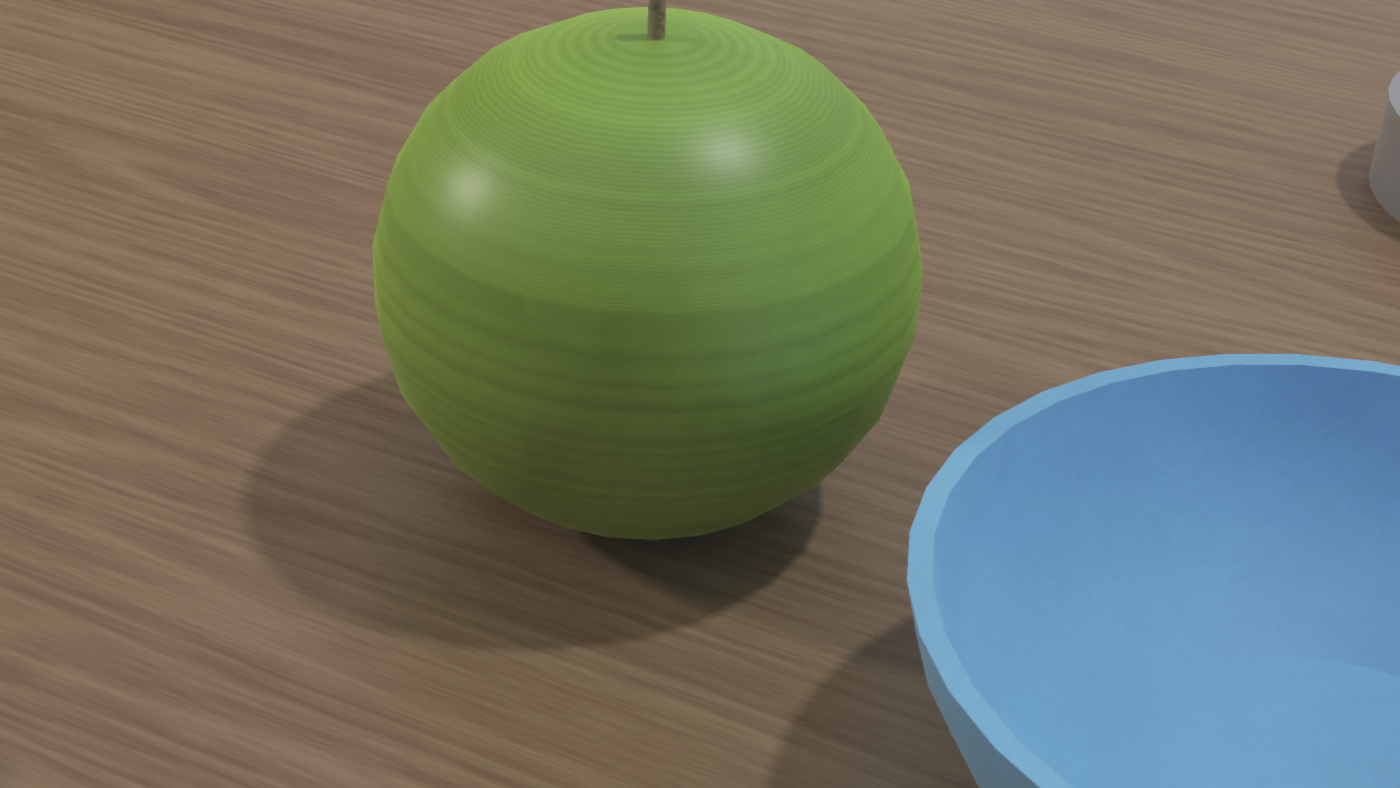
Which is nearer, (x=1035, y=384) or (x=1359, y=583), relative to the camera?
(x=1359, y=583)

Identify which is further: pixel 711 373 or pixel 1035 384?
pixel 1035 384

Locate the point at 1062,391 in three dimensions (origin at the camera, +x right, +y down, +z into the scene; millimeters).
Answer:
(49, 0, 294)

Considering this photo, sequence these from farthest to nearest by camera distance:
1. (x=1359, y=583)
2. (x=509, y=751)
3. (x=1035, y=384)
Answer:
(x=1035, y=384) > (x=1359, y=583) > (x=509, y=751)

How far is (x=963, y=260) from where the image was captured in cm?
40.4

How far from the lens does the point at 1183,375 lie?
0.301 meters

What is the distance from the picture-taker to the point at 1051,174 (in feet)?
1.437

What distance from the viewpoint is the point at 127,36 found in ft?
1.570

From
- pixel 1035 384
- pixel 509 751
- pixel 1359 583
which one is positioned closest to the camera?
pixel 509 751

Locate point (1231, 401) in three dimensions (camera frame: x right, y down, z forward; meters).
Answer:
(0.075, 0.001, 0.304)

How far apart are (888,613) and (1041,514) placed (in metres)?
0.031

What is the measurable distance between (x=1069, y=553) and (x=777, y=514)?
0.053m

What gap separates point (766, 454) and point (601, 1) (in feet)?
0.785

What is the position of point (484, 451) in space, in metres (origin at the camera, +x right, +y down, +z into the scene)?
(-0.030, 0.008, 0.297)

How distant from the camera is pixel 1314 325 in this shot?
0.389m

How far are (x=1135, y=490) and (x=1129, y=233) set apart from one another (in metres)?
0.125

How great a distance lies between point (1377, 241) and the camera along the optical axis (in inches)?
16.47

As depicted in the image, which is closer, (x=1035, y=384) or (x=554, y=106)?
(x=554, y=106)

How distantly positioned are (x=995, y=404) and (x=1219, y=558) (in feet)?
0.215

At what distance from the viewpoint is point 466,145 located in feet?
0.954

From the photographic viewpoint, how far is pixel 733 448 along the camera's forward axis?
289 mm

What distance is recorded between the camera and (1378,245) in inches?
16.41

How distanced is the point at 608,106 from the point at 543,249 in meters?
0.022
